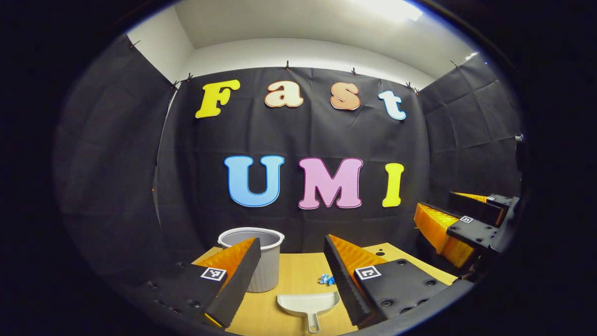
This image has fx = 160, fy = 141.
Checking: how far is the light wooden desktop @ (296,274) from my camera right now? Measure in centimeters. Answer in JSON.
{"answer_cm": 54.8}
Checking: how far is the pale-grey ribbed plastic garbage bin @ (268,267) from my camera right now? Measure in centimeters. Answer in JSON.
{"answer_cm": 40.4}
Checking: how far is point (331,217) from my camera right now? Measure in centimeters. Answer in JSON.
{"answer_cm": 83.7}
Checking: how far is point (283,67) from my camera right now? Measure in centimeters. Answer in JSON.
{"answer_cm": 99.4}
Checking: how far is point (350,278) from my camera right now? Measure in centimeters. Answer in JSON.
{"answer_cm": 6.8}
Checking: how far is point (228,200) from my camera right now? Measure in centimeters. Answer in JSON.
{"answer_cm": 81.2}
